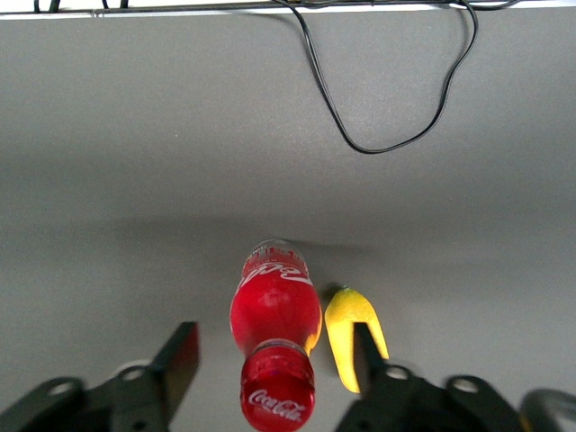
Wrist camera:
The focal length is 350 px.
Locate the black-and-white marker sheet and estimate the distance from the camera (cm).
No black-and-white marker sheet in view.
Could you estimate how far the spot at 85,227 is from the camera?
28.9 centimetres.
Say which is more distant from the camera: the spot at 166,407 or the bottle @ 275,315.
The bottle @ 275,315.
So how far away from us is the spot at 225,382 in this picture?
31.0 centimetres.
